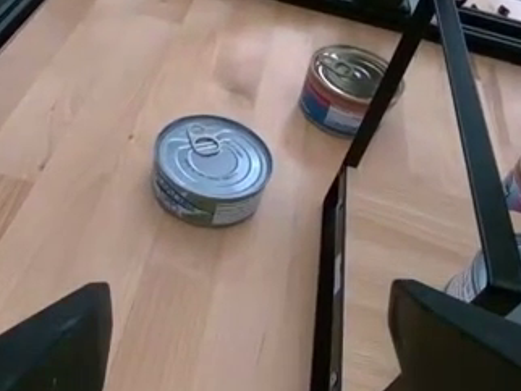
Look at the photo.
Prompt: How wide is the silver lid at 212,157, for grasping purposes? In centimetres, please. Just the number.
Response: 8.3

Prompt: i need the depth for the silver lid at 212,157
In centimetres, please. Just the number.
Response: 37.6

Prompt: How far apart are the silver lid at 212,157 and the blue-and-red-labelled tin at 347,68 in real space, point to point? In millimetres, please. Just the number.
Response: 171

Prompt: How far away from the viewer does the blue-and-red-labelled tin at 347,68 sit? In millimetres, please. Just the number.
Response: 462

